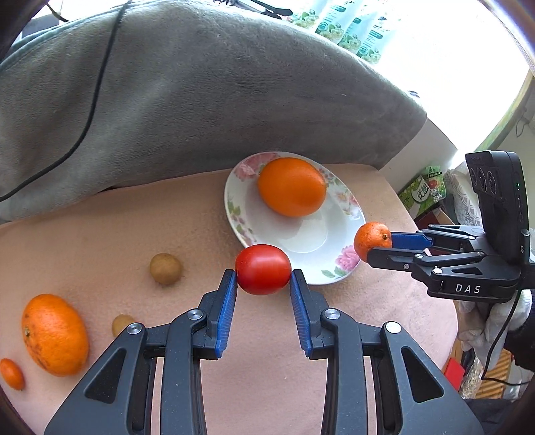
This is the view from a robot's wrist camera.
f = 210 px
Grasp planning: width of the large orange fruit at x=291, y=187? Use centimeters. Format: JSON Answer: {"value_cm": 7}
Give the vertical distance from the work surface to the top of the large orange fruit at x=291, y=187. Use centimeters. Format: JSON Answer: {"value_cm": 6}
